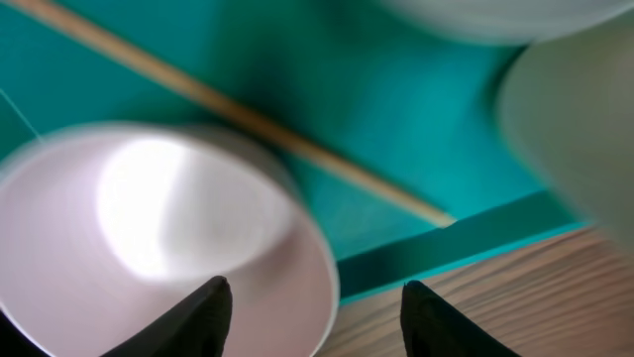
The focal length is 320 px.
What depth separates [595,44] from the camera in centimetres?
8.5

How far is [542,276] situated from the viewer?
0.175 metres

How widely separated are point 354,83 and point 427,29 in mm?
33

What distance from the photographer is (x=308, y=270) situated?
0.138 m

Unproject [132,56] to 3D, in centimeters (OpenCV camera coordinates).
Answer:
(-7.1, -4.7, 12.2)

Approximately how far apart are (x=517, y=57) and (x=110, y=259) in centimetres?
19.1

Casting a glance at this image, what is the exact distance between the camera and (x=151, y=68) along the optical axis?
0.406 ft

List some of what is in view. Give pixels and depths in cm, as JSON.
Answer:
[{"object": "pale-pink bowl", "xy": [149, 228], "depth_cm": 15.0}, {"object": "chopstick", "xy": [288, 139], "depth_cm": 13.6}]

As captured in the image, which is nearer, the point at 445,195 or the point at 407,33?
the point at 407,33

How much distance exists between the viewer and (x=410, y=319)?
88 mm

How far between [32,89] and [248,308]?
0.131 metres

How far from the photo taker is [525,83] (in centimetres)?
11.1

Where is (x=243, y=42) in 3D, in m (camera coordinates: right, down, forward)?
(-0.029, -0.052, 0.122)

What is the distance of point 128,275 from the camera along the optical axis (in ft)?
0.495

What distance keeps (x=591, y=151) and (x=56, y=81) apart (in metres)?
0.183

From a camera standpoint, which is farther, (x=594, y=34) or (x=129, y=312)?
(x=129, y=312)

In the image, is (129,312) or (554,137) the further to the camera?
(129,312)

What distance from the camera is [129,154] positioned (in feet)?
0.435
